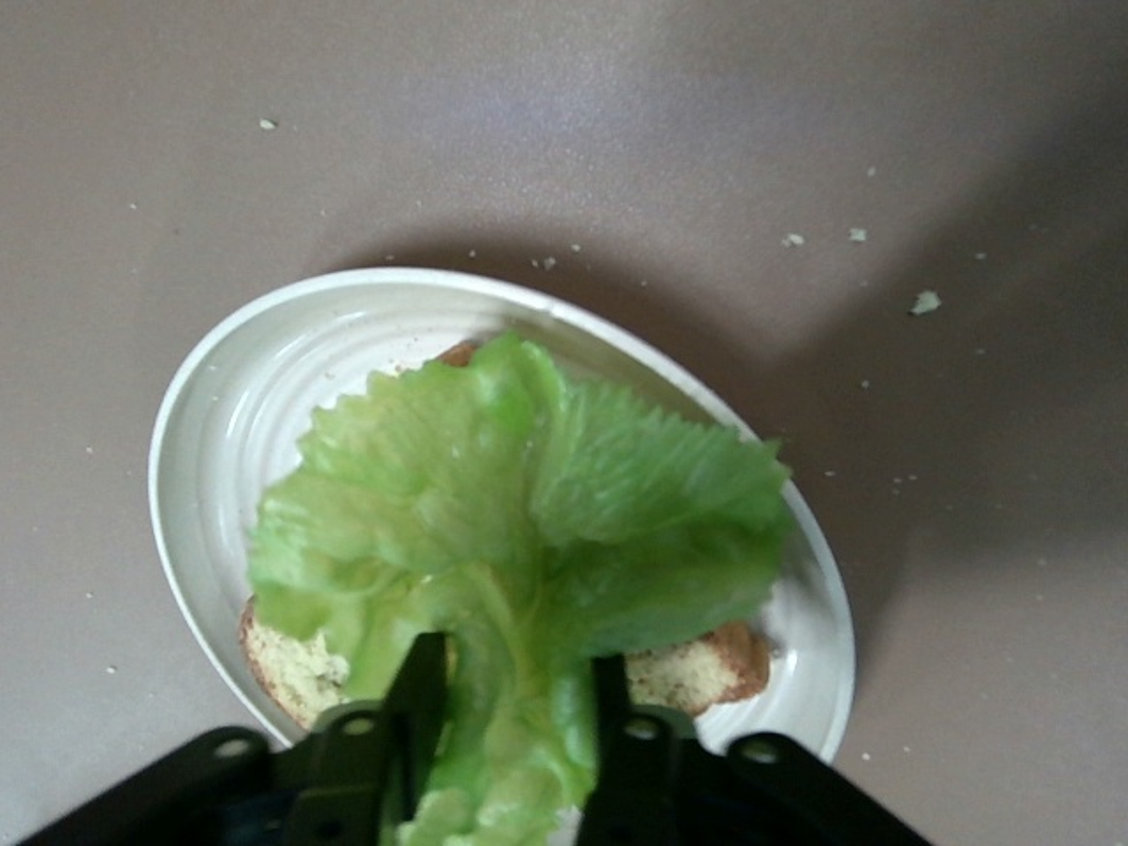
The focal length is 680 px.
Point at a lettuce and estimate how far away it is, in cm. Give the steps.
Position in the image: (503, 503)
Edges: (325, 409), (599, 654)
Size in pixels = √((599 - 325)² + (654 - 409)²) = 368 px
Physical size ≈ 7.7 cm
Depth = focal length · physical size / size in pixels = 680 · 7.7 / 368 = 14.2 cm
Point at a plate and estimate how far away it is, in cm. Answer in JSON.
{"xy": [300, 348], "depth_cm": 17.0}
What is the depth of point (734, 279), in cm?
15.0
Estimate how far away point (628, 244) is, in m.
0.153
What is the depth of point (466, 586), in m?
0.133
